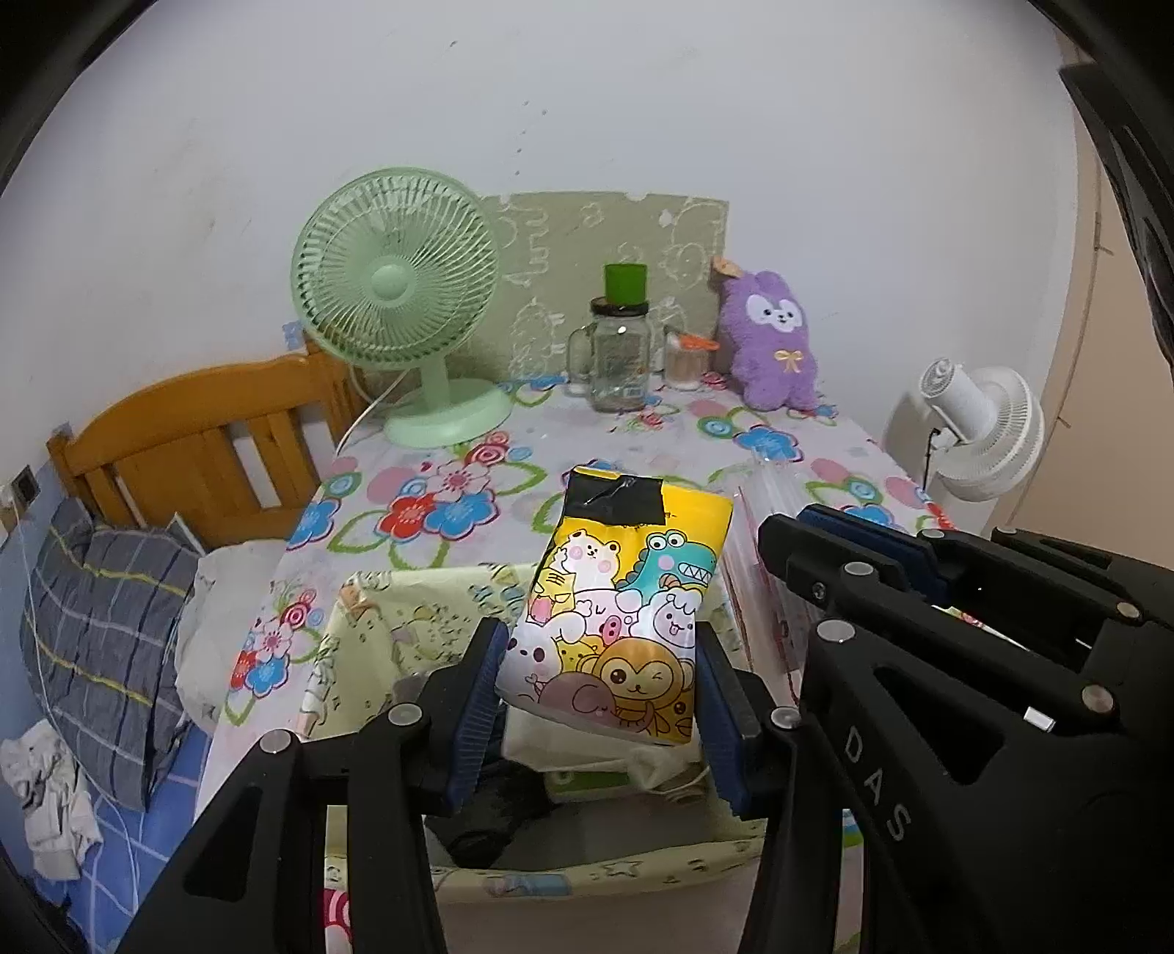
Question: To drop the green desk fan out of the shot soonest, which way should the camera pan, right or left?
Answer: right

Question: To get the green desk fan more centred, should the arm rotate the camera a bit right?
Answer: no

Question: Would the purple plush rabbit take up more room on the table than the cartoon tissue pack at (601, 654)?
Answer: yes

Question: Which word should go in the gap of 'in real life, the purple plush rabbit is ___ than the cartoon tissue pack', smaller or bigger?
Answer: bigger

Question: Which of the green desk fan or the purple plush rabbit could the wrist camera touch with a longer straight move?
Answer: the purple plush rabbit

